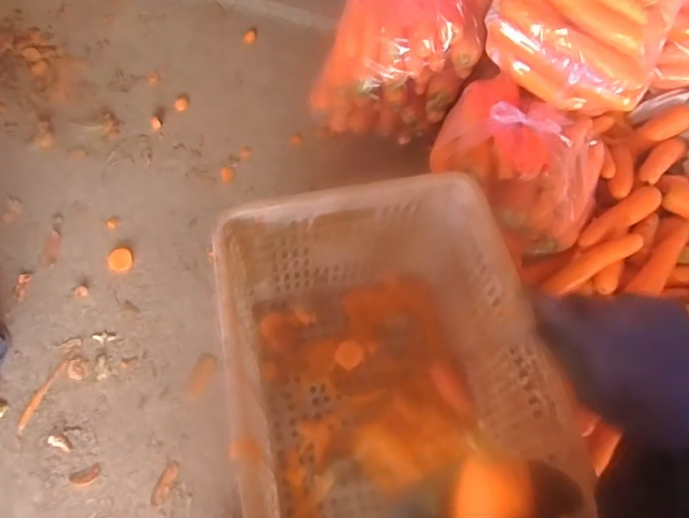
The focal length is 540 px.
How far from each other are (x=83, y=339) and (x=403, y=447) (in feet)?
1.824

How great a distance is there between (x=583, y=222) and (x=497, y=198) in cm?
18.4

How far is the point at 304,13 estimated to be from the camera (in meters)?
1.292

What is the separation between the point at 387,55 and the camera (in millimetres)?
922

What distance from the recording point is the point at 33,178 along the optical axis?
1050mm

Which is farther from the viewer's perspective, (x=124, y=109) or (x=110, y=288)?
(x=124, y=109)

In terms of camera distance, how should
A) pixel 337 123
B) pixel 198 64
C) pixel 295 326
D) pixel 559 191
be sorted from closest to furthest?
pixel 559 191, pixel 295 326, pixel 337 123, pixel 198 64

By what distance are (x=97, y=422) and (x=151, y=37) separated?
0.863 m

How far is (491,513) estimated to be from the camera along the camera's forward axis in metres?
0.258

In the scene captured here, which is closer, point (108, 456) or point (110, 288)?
point (108, 456)

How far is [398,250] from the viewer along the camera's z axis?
0.928 m

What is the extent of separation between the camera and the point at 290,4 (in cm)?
130.5

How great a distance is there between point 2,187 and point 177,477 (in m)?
0.659

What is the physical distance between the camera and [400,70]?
3.043 feet

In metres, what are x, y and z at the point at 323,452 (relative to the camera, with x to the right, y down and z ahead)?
(-0.033, 0.301, 0.841)

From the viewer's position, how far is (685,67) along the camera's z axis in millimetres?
999

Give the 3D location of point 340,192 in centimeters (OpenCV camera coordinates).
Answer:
(-0.6, -8.8, 71.9)

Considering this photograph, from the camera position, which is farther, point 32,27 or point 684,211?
point 32,27

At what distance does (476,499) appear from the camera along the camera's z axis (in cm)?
26.2

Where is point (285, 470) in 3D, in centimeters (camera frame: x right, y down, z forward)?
(-9.0, 32.1, 82.0)

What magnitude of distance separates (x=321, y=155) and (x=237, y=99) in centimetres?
25.6

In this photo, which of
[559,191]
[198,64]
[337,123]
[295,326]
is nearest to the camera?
[559,191]

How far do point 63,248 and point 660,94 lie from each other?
116.1cm
